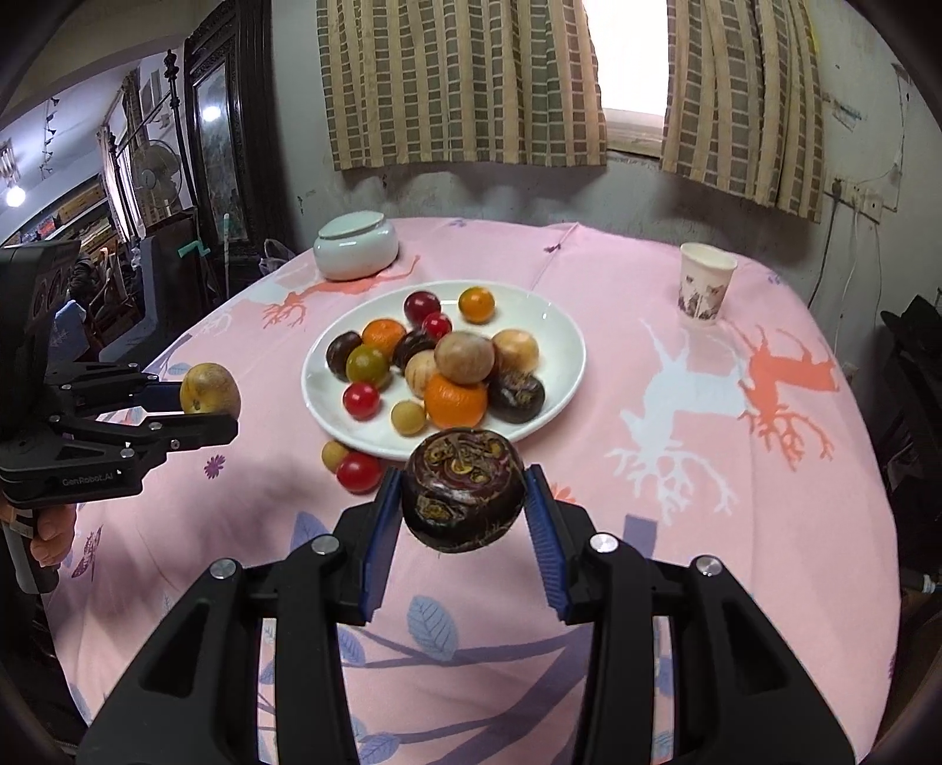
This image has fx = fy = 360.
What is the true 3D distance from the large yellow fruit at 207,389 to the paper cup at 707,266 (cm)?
About 44.4 cm
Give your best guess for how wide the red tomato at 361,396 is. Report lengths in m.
About 0.032 m
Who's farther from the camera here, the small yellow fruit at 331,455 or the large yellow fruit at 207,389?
The small yellow fruit
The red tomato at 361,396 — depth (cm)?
About 28.1 cm
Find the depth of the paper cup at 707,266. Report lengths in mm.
About 311 mm
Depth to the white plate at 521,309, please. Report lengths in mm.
About 380 mm
